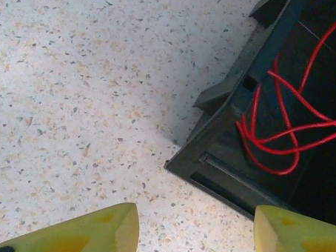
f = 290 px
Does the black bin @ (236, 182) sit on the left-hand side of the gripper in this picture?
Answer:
no
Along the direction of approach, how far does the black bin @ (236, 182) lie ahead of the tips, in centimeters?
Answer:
7.1 centimeters or so.
